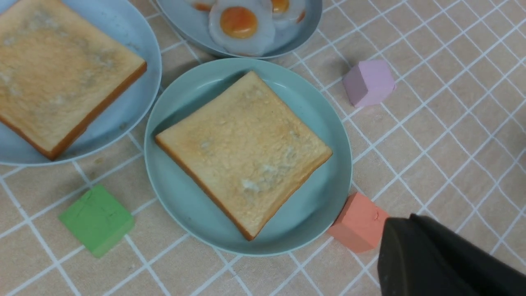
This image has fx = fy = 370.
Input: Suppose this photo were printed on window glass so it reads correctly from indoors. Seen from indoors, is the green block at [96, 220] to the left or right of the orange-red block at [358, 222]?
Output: Left
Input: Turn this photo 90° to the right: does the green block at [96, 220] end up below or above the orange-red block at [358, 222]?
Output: Above
